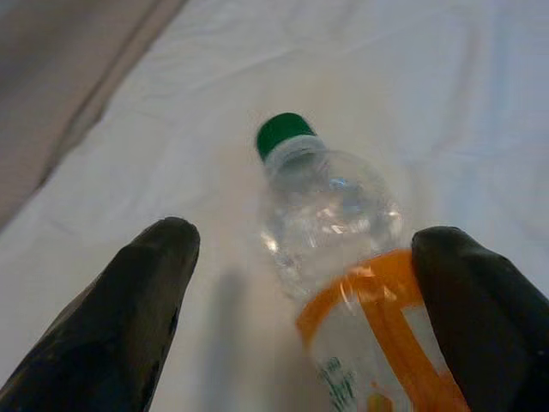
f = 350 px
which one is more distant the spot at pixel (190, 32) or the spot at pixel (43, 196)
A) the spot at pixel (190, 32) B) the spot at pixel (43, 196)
A) the spot at pixel (190, 32)
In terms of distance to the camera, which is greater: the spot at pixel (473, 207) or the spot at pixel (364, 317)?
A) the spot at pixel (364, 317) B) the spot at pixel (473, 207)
B) the spot at pixel (473, 207)
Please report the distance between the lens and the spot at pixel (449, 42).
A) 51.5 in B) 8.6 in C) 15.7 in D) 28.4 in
B) 8.6 in
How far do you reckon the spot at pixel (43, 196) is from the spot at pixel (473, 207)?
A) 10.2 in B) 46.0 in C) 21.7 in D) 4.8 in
A) 10.2 in
